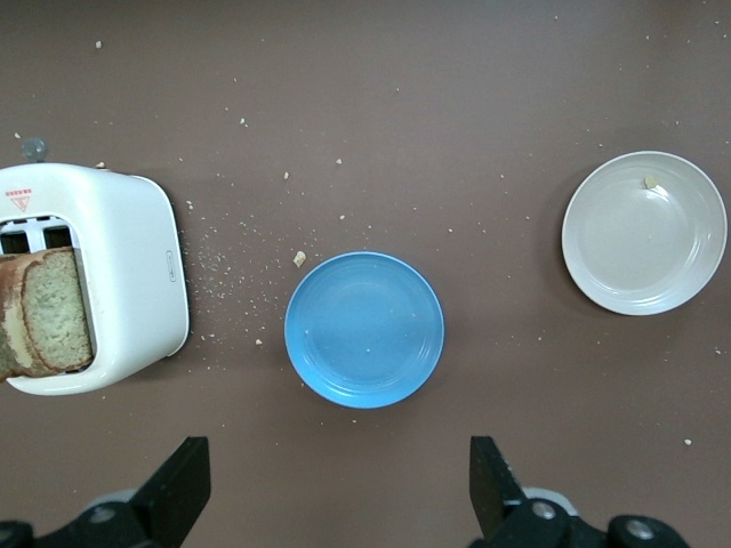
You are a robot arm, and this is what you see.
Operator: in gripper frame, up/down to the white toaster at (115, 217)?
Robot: Shift 0.099 m up to line up.
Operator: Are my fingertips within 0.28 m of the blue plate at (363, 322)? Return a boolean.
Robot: False
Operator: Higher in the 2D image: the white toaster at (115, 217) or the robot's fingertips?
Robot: The white toaster at (115, 217) is higher in the 2D image.
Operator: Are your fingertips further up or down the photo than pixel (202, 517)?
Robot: In the photo, the fingertips appear further up.
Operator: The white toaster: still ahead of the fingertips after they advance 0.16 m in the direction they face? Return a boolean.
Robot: True
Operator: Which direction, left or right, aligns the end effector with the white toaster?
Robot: Left for the white toaster.
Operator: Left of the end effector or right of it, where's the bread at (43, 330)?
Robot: Left, judging by the image.
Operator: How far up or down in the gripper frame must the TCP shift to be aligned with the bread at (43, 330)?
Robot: Should be 0.002 m up.
